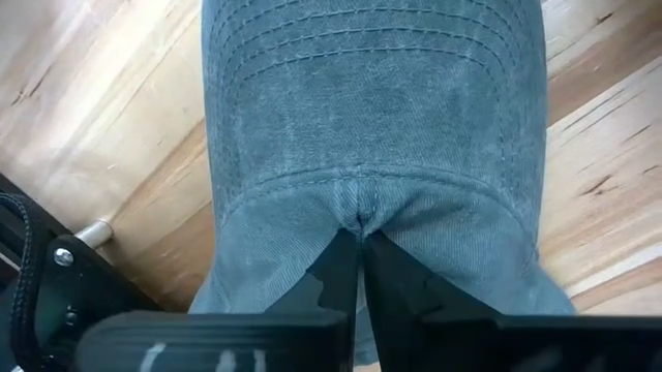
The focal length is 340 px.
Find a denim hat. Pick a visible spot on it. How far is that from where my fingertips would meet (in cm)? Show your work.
Where the fingertips would meet: at (364, 247), depth ~ 11.0 cm
Denim hat: at (373, 134), depth ~ 10.5 cm
Ahead = object depth - fingertip depth = 10.5 - 11.0 = -0.5 cm
Right of the fingertips ~ 0.3 cm
Down from the fingertips ~ -3.6 cm
Total distance = sqrt(ahead**2 + right**2 + down**2) = sqrt((-0.5)**2 + 0.3**2 + (-3.6)**2) = 3.6 cm
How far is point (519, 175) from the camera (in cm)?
12.3
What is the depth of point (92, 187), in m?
0.173
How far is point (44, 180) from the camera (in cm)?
17.3
